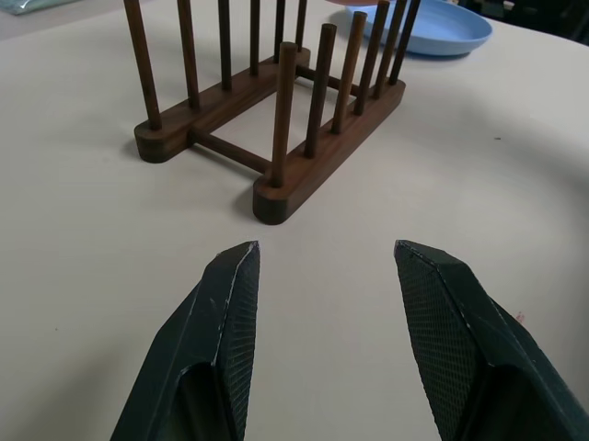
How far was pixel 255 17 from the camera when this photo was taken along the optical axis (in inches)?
11.31

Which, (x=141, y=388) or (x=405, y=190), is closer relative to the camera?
(x=141, y=388)

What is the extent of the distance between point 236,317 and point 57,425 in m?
0.110

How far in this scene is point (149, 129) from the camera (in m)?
0.243

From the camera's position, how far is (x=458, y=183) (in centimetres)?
26.4

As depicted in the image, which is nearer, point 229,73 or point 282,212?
point 282,212

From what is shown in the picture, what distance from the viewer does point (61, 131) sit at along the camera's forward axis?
0.837 feet

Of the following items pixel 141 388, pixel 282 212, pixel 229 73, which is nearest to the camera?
pixel 141 388

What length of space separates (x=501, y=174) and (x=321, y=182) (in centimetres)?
14.5

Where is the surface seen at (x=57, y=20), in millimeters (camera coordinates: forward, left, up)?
(395, 261, 223)

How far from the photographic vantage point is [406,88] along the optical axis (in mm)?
369

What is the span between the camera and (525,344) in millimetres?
62

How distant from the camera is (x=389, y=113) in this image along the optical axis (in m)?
0.328

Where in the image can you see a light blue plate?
(433, 25)

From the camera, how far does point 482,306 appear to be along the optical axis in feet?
0.222

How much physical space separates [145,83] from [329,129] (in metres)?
0.126

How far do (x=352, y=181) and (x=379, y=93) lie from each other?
9.8 cm

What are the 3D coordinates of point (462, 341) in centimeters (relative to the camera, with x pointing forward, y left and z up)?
(6.5, -3.0, -2.2)
